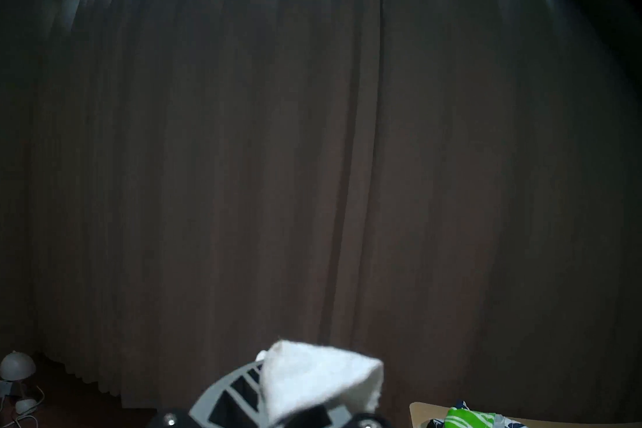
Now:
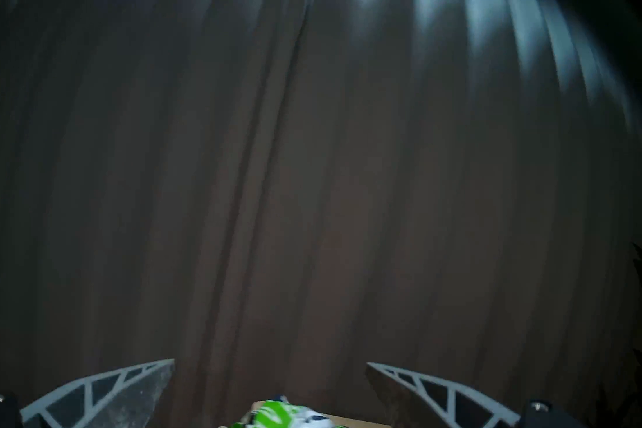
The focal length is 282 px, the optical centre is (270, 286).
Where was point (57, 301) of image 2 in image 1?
[178, 303]
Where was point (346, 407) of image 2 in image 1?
[478, 397]
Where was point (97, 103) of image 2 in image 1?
[189, 109]
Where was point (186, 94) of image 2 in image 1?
[276, 83]
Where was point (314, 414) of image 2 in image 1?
[509, 422]
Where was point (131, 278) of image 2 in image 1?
[244, 275]
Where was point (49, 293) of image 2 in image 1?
[169, 296]
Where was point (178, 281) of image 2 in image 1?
[289, 275]
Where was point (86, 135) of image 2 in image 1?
[184, 143]
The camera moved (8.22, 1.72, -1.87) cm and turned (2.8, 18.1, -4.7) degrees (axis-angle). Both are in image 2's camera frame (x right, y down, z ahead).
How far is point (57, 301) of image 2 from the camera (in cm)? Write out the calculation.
Same point in image 1: (178, 303)
Lens distortion: too large to triangulate
Depth by eye ≈ 99.3 cm
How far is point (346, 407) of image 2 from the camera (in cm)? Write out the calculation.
Same point in image 1: (478, 397)
Lens distortion: too large to triangulate
Depth by eye ≈ 102.2 cm
